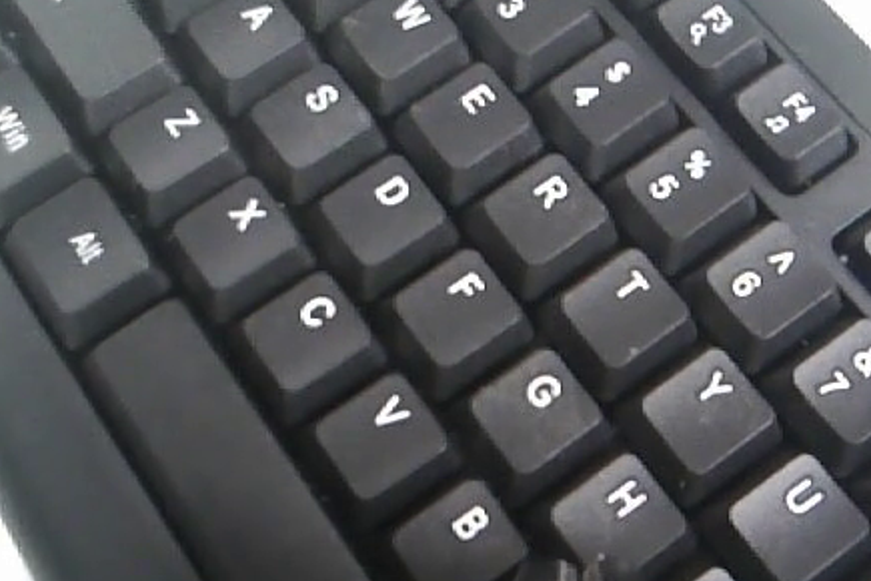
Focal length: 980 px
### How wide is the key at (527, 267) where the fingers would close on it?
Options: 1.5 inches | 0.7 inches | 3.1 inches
0.7 inches

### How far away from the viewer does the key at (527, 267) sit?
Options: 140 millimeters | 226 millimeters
140 millimeters

